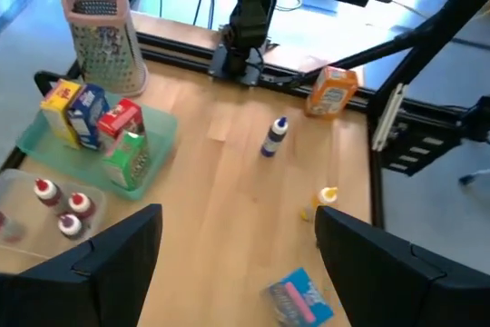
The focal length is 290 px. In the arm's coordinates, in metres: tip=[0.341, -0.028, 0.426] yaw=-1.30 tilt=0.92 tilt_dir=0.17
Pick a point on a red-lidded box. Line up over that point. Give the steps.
Red-lidded box: at (122, 118)
Where the gripper would land: (184, 321)
Error right in the image ≈ -0.128 m
Error up in the image ≈ 0.299 m
Image right, in the arm's axes = (cos(yaw), sin(yaw)) = (cos(-1.30), sin(-1.30)) = (0.267, -0.964)
Image up, in the arm's axes = (-sin(yaw), cos(yaw)) = (0.964, 0.267)
Move = error right * image right + error up * image up = -0.128 * (0.267, -0.964) + 0.299 * (0.964, 0.267) = (0.254, 0.203) m
New position = tip + move = (0.341, -0.028) + (0.254, 0.203) = (0.595, 0.175) m
Length of the move = sqrt(0.254^2 + 0.203^2) = 0.325 m
Lined up already (within 0.02 m)? 0.325 >= 0.02, so no
